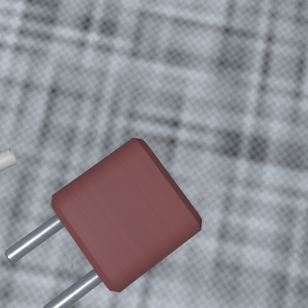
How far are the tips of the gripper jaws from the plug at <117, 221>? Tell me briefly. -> Around 2.4 cm, I'd say.
